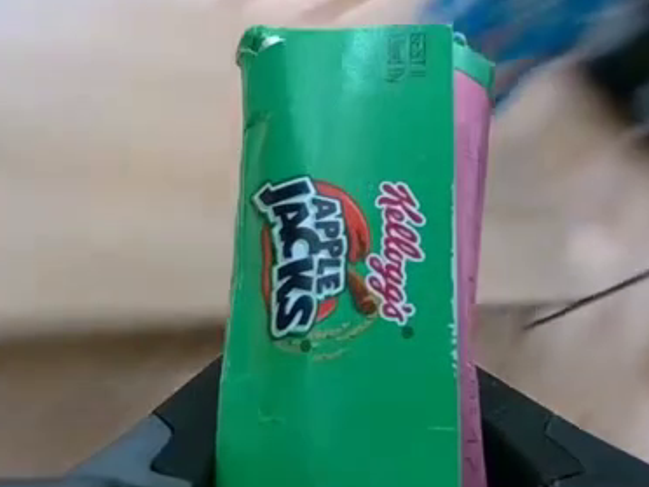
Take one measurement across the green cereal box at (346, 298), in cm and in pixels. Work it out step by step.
True size: about 2.9 cm
Edges: (232, 298), (473, 298)
Size in the image = 473 - 232 = 241 px
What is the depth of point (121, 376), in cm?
26.6
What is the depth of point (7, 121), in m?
0.25
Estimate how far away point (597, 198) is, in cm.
52.8
